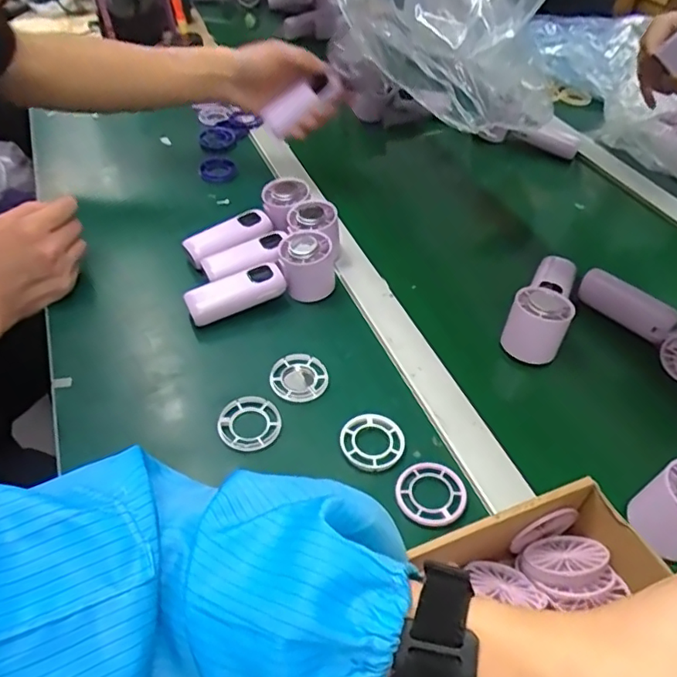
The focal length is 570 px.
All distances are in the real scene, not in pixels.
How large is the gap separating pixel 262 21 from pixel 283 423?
125.0 cm

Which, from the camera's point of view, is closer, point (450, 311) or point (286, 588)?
point (286, 588)

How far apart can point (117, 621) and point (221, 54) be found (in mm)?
608

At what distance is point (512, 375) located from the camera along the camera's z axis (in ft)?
1.881

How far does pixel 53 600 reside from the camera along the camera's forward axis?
238 millimetres

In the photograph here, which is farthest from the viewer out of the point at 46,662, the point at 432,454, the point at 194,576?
the point at 432,454

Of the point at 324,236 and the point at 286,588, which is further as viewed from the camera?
the point at 324,236

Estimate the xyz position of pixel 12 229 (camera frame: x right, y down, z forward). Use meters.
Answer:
(-0.309, -0.104, 0.540)

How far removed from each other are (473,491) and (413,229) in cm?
68.5

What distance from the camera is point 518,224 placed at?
1.553 meters

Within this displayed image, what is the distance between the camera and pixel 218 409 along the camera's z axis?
0.496 m

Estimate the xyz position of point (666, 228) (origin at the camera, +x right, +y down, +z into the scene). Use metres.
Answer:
(0.514, -0.172, 0.904)

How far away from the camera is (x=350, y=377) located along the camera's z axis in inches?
21.03

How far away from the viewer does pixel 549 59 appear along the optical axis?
3.344 ft

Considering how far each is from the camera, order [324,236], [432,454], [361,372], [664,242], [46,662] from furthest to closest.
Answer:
1. [664,242]
2. [324,236]
3. [361,372]
4. [432,454]
5. [46,662]

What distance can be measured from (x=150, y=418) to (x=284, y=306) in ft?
0.604

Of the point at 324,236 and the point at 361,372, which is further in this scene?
the point at 324,236

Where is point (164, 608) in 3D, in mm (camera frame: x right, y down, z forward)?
(-80, 125, 264)

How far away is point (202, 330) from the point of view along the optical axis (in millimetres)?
570

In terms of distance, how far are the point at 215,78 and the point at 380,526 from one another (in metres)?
0.576

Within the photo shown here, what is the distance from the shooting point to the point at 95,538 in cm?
25.3

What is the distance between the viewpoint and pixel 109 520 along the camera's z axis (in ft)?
0.847

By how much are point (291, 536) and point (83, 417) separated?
292 mm
